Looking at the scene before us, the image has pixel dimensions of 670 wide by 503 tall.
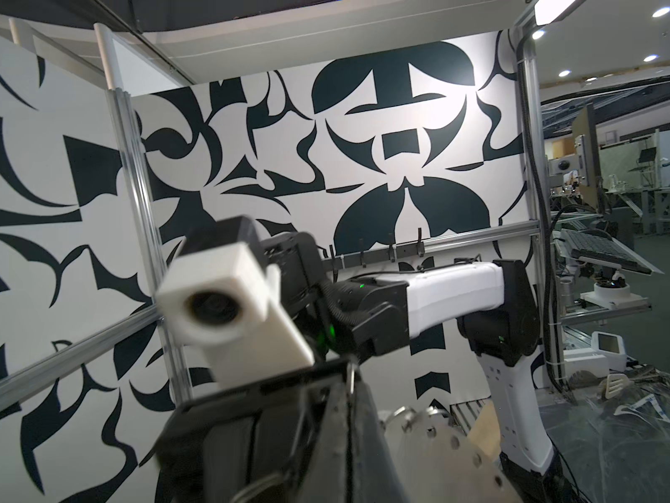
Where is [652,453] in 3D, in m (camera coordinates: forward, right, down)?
(0.555, 0.643, 0.383)

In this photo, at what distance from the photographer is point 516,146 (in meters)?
0.714

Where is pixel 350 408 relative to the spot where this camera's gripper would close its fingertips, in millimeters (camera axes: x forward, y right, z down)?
(-16, 1, -7)

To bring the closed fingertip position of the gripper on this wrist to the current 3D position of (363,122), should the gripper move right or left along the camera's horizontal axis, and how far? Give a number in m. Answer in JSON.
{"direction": "right", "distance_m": 0.072}

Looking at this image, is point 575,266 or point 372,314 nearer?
point 372,314

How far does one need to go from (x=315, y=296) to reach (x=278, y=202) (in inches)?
21.55

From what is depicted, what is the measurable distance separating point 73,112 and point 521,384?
0.939m

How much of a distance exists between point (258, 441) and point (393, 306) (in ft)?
0.514

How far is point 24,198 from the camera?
1.618 ft

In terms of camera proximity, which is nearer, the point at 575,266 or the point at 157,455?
the point at 157,455

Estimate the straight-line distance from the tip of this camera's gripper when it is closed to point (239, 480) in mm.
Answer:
54

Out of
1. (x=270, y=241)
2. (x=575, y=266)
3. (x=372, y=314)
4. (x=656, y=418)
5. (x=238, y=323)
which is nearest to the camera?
(x=238, y=323)

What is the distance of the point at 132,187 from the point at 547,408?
1.182m

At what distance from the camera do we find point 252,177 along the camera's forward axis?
73.8cm

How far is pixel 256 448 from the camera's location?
0.119 meters

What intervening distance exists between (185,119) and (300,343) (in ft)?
2.529

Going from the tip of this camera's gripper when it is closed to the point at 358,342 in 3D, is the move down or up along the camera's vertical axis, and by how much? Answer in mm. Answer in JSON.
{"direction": "down", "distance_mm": 20}

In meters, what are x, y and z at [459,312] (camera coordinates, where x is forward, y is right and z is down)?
(0.319, 0.144, 0.065)

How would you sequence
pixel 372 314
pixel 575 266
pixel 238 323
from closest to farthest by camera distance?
pixel 238 323
pixel 372 314
pixel 575 266

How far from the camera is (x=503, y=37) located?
683 millimetres

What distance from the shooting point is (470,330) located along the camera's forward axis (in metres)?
0.398

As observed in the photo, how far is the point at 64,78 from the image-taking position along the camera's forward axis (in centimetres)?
58.8

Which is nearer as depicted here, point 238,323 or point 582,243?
point 238,323

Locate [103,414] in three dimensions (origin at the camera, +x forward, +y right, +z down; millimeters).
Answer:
(591, -458, 301)

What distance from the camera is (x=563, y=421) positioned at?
674 mm

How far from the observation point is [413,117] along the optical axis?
71.0 centimetres

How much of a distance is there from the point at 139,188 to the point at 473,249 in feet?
2.890
